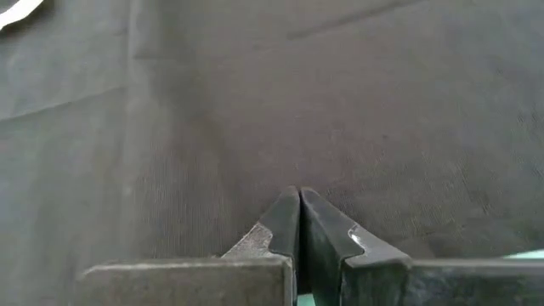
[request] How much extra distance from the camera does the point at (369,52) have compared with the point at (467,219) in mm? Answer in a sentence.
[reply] It's 29 mm deeper.
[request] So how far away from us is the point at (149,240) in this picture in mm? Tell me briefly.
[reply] Roughly 120 mm from the viewpoint.
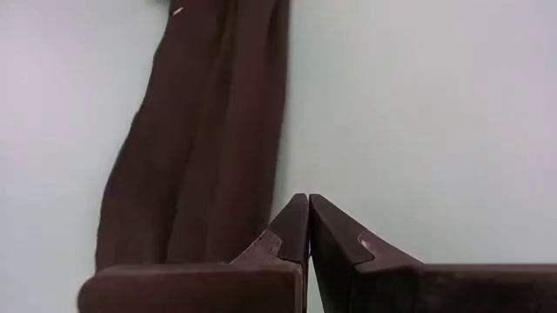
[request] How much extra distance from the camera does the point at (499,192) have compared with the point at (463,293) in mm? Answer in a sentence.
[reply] It's 115 mm deeper.
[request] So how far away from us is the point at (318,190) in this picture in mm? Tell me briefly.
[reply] Roughly 162 mm from the viewpoint.
